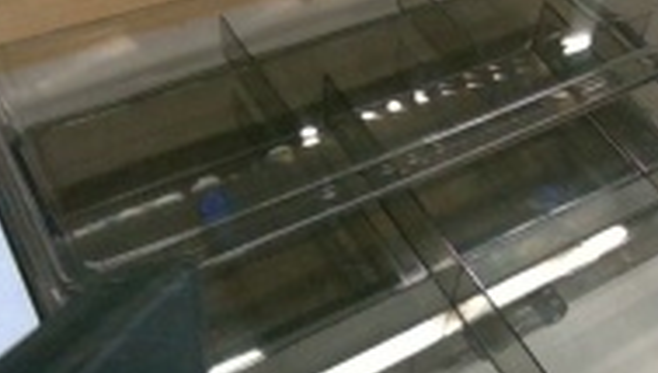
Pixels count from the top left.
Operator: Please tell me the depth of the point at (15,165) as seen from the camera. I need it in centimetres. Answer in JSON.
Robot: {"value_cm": 16.6}
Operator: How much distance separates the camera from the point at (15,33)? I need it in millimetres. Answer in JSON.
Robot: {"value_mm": 236}
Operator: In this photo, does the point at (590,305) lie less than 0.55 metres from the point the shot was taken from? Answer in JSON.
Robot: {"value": true}
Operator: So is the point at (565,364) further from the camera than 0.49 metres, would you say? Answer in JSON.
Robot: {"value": false}
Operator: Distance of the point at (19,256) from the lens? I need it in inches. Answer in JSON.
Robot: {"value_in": 5.9}
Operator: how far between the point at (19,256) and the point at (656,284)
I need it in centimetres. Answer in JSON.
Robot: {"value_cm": 20.9}
